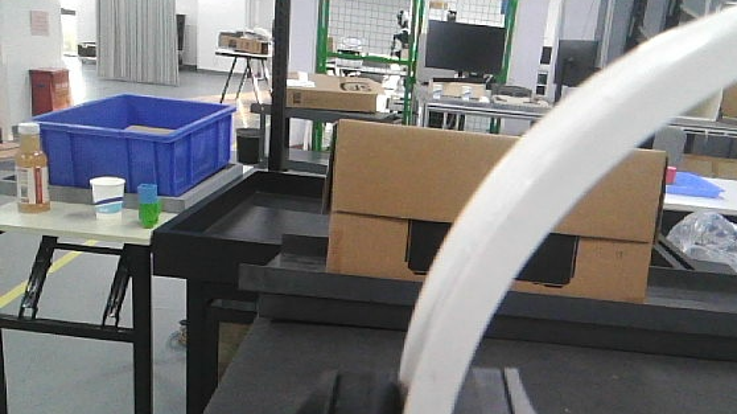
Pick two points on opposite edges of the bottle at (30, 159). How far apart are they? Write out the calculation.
Real size ≈ 17.9 cm
Opposite edges: (28, 123), (34, 211)
Size in the image = √((34 − 28)² + (211 − 123)²) = 88 px
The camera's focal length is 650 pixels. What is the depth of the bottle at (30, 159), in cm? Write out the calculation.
Distance = focal length × real size / size in the image = 650 × 17.9 / 88 = 132.2 cm
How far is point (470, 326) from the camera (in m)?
0.085
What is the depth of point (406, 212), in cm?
91.0
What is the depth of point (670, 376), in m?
0.895
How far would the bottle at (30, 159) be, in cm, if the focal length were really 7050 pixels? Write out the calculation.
Distance = focal length × real size / size in the image = 7050 × 17.9 / 88 = 1434.0 cm
